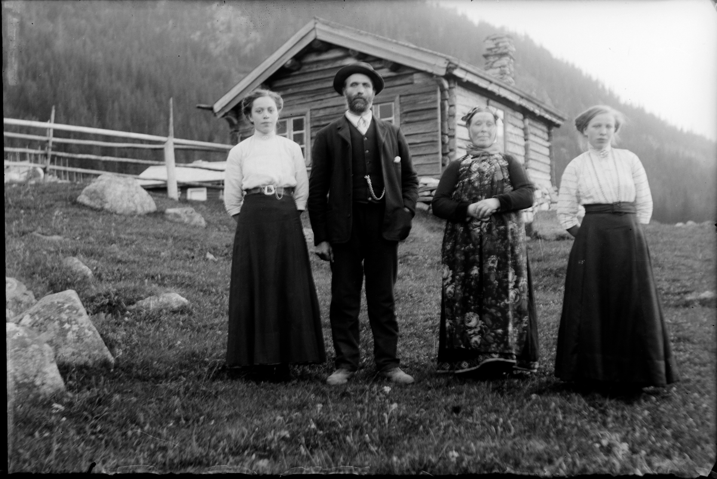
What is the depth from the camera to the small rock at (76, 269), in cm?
531.2
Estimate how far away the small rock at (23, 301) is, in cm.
462.9
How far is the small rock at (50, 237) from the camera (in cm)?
568.0
